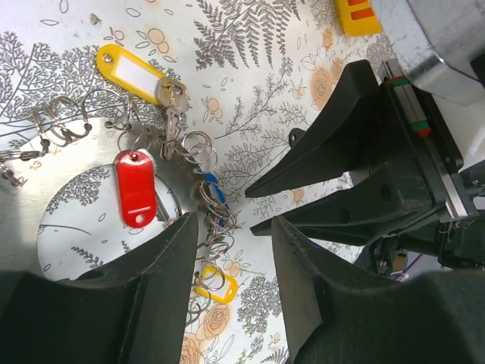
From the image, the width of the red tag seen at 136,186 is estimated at 22 mm.
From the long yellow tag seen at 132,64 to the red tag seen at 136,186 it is 74 mm.
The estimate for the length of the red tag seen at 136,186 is 49 mm.
